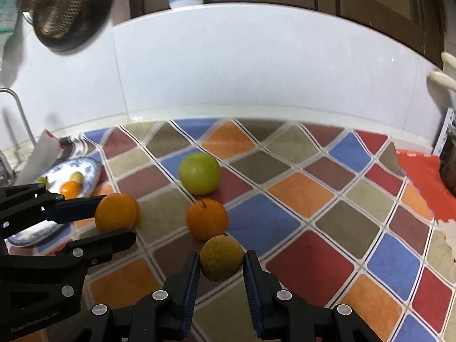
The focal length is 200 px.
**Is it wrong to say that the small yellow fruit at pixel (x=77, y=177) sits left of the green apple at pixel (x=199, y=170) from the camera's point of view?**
no

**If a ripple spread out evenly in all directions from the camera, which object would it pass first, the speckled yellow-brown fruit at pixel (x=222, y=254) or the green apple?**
the speckled yellow-brown fruit

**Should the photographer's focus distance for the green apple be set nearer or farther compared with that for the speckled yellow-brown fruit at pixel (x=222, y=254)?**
farther

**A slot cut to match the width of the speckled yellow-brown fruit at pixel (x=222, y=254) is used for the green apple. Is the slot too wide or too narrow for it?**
too narrow

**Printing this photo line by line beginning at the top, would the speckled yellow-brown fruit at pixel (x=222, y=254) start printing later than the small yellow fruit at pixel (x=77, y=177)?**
yes

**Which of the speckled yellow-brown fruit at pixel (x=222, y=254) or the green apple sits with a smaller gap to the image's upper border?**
the green apple

